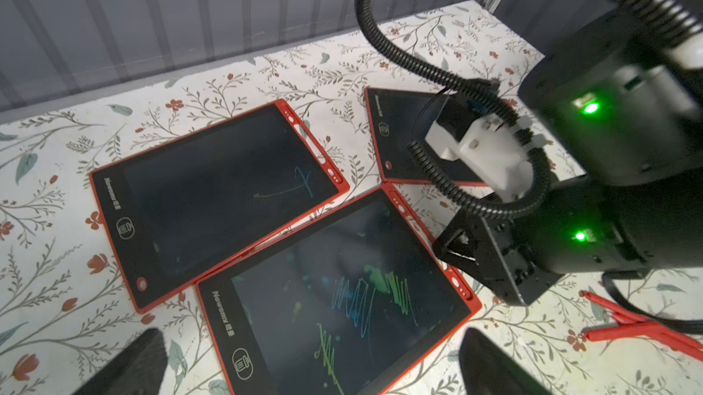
side offset the writing tablet at (396, 108) - 11.5 cm right
depth of the writing tablet at (396, 108) - 40.4 cm
